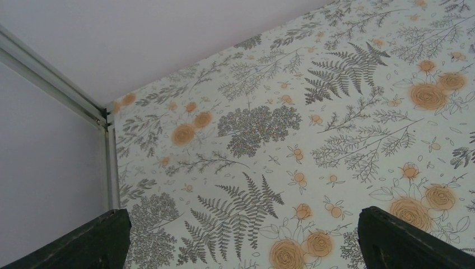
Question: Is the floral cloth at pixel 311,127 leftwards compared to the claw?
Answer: No

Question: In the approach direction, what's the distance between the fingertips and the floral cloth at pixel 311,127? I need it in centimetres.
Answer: 25.4 centimetres

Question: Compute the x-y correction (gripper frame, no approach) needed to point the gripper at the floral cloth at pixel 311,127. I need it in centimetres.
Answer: Right: 10.1 centimetres, down: 6.9 centimetres

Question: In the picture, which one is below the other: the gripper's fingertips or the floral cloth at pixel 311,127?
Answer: The gripper's fingertips

